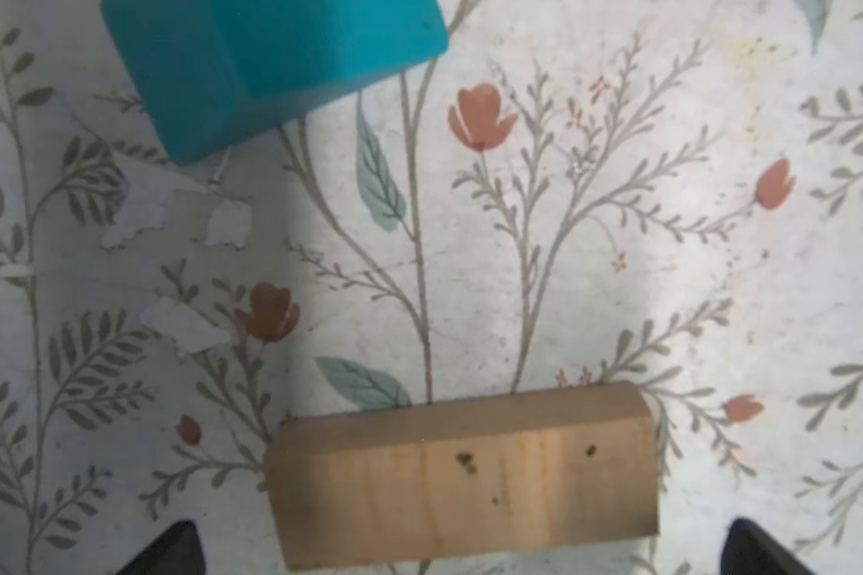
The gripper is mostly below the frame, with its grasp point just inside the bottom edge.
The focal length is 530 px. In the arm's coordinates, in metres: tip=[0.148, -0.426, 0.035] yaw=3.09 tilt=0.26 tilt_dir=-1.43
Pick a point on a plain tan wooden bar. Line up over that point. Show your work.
Plain tan wooden bar: at (519, 470)
Going straight down, the gripper lands at: (458, 518)
Gap right in the image ~ 0.011 m
Gap up in the image ~ 0.011 m
Image right, in the arm's axes = (cos(yaw), sin(yaw)) = (cos(3.09), sin(3.09)) = (-0.999, 0.052)
Image up, in the arm's axes = (-sin(yaw), cos(yaw)) = (-0.052, -0.999)
Move = gap right * image right + gap up * image up = 0.011 * (-0.999, 0.052) + 0.011 * (-0.052, -0.999) = (-0.012, -0.010) m
New position = tip + move = (0.148, -0.426) + (-0.012, -0.010) = (0.136, -0.436) m
Length of the move = sqrt((-0.012)**2 + (-0.010)**2) = 0.016 m
Lined up before the move (within 0.02 m)? 0.016 < 0.02, so yes
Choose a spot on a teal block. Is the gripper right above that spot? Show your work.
Teal block: at (270, 3)
Going straight down, the gripper lands at: (458, 518)
Gap right in the image ~ -0.026 m
Gap up in the image ~ 0.086 m
Image right, in the arm's axes = (cos(yaw), sin(yaw)) = (cos(3.09), sin(3.09)) = (-0.999, 0.052)
Image up, in the arm's axes = (-sin(yaw), cos(yaw)) = (-0.052, -0.999)
Move = gap right * image right + gap up * image up = -0.026 * (-0.999, 0.052) + 0.086 * (-0.052, -0.999) = (0.022, -0.087) m
New position = tip + move = (0.148, -0.426) + (0.022, -0.087) = (0.170, -0.513) m
Length of the move = sqrt(0.022**2 + (-0.087)**2) = 0.090 m
Lined up (within 0.02 m)? 0.090 >= 0.02, so no
